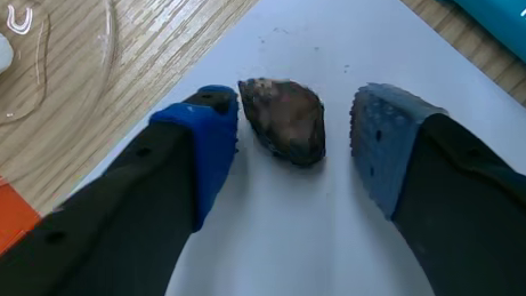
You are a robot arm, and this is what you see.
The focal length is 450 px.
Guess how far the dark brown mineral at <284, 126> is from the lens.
Maybe 12.4 centimetres.
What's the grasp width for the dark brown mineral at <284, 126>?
Around 2.1 centimetres across.
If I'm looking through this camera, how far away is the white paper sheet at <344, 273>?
The camera is 12.2 centimetres from the white paper sheet at <344, 273>.
